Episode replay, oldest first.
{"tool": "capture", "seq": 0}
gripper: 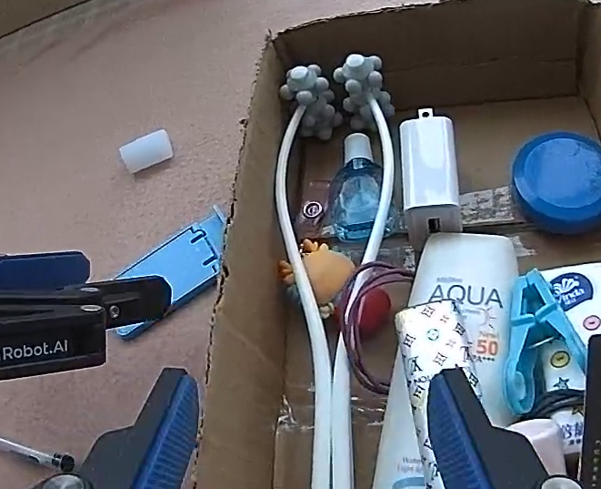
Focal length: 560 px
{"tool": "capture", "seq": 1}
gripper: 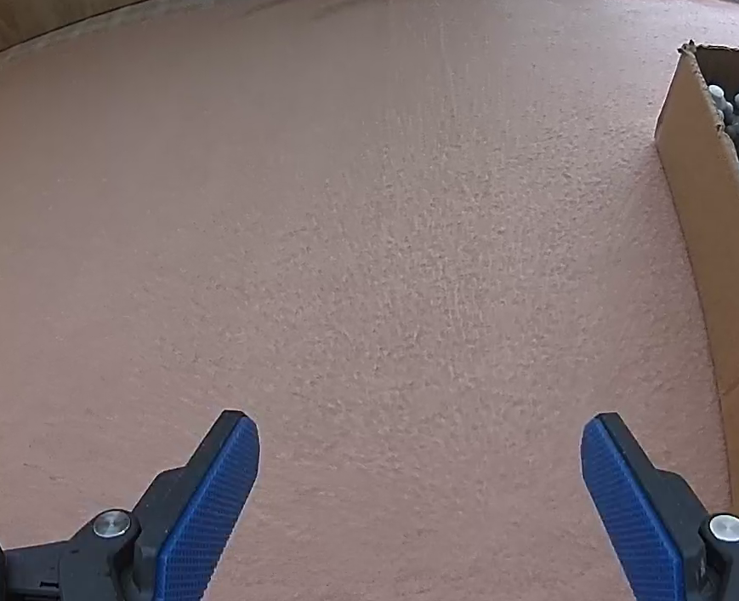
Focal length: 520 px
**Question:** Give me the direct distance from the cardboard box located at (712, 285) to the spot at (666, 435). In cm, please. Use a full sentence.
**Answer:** The Euclidean distance from the cardboard box located at (712, 285) to the spot at (666, 435) measures 6.6 centimeters.

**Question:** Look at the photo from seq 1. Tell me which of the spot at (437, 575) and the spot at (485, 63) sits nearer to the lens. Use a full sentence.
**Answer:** In the comparison between the spot at (437, 575) and the spot at (485, 63), the closer to the camera is the spot at (437, 575).

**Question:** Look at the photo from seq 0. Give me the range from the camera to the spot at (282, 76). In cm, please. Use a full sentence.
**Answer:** In camera coordinates, the spot at (282, 76) has a depth of 26.8 centimeters.

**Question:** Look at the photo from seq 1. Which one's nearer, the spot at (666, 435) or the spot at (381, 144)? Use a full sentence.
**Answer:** Between the spot at (666, 435) and the spot at (381, 144), the lens is nearest to the spot at (666, 435).

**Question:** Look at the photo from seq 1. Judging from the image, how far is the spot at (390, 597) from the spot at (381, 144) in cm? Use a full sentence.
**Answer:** The vector from the spot at (390, 597) to the spot at (381, 144) has a length of 21.1 centimeters.

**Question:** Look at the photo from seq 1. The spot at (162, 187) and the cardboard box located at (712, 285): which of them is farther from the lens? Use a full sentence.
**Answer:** When the spot at (162, 187) and the cardboard box located at (712, 285) are compared by camera distance, the farther is the spot at (162, 187).

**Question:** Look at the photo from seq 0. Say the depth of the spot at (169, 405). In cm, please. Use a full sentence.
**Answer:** The camera is separated from the spot at (169, 405) by 10.1 centimeters.

